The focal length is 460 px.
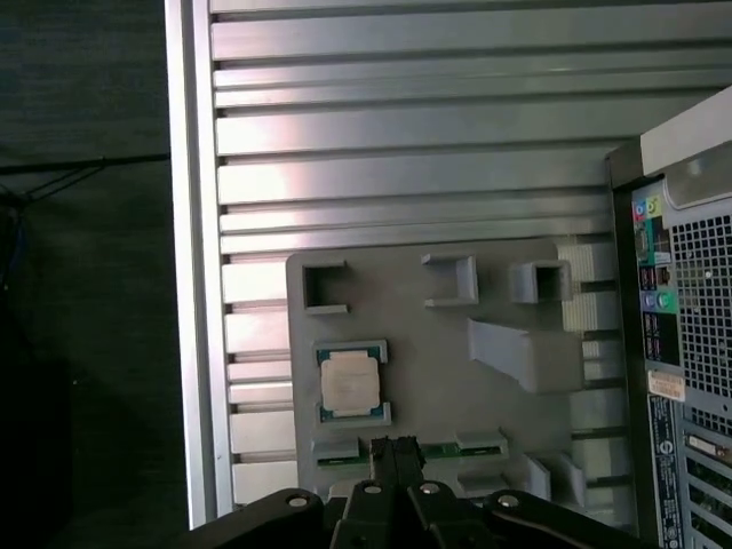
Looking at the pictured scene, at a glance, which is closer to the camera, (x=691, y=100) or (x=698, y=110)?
(x=698, y=110)

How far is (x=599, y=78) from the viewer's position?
0.376 m

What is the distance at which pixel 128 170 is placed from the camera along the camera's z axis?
1.202 m

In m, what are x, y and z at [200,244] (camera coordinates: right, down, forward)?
(-0.133, -0.028, 0.369)

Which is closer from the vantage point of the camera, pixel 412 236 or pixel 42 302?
pixel 412 236

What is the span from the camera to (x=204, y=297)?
1.207 ft

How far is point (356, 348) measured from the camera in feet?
1.134

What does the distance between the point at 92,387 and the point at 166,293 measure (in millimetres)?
309

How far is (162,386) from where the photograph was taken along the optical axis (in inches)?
46.11

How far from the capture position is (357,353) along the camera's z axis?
34.4 cm

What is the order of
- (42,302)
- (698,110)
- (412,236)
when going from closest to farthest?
(698,110) < (412,236) < (42,302)

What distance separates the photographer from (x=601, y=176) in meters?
0.372

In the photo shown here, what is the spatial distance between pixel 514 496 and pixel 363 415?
245 millimetres

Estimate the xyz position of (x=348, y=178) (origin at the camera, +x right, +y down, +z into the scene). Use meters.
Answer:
(-0.013, -0.081, 0.368)

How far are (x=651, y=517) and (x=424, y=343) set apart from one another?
8.74 inches

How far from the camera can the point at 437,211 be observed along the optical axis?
0.370m

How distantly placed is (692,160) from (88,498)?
1416 millimetres

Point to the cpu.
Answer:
[351,382]
